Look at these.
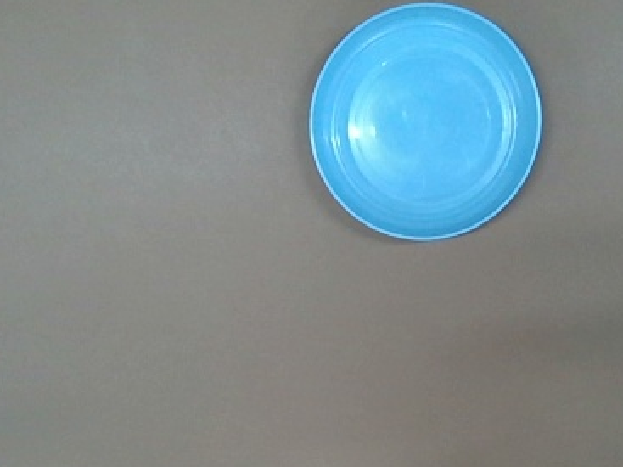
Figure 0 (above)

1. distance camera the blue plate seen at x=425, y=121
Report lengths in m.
0.589
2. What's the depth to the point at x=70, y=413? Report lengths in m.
0.667
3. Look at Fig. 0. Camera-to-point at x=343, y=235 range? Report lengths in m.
0.615
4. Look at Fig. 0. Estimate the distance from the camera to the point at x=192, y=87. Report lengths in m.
0.621
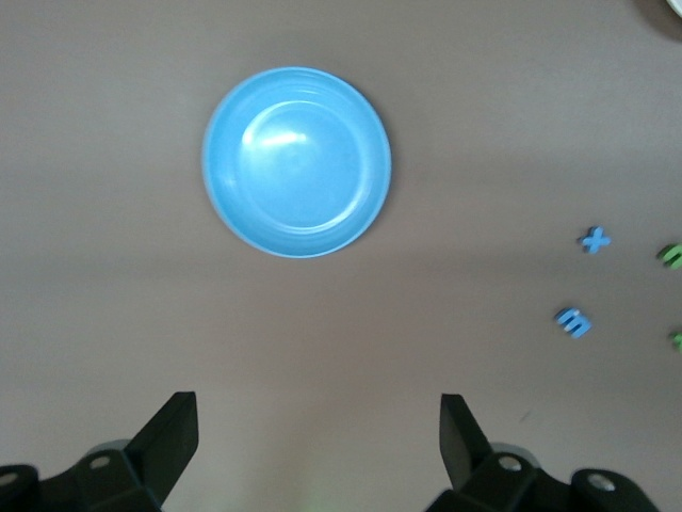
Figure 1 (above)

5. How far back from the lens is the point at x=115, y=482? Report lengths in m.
0.096
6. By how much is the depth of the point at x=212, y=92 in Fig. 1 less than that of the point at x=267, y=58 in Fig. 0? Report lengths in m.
0.167
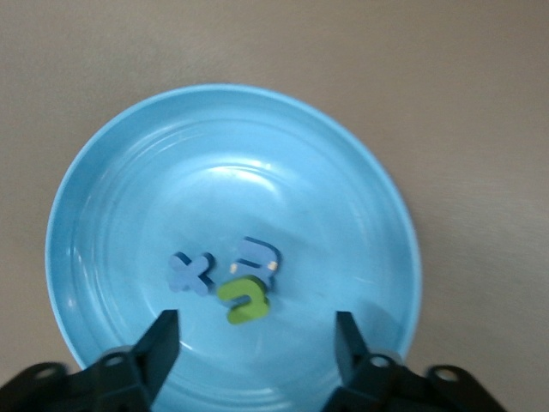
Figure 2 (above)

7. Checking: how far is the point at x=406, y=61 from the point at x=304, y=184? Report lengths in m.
0.081
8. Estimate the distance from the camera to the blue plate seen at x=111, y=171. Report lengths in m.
0.178
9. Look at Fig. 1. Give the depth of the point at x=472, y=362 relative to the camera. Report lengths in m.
0.522
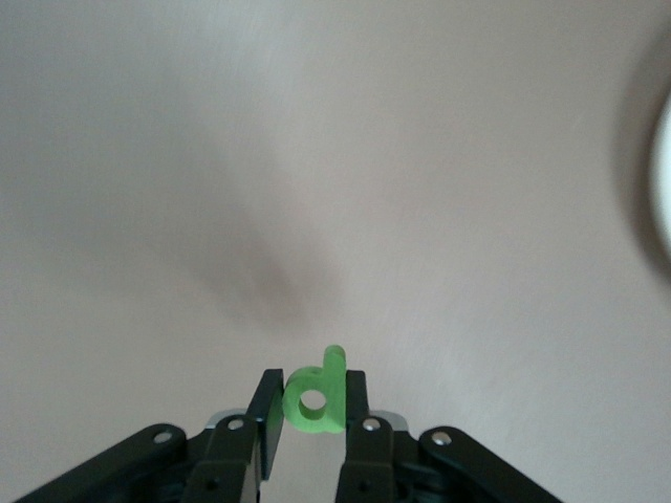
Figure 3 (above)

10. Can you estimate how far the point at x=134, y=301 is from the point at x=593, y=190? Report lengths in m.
0.256
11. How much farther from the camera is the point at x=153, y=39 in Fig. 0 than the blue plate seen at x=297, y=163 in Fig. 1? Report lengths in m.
0.169
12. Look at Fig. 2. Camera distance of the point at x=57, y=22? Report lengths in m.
0.186
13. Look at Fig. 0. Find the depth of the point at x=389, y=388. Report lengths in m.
0.623
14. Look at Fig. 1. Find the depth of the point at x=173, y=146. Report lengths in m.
0.462
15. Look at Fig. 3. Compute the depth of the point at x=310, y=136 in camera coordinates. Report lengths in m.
0.211
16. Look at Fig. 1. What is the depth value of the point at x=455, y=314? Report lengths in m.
0.504
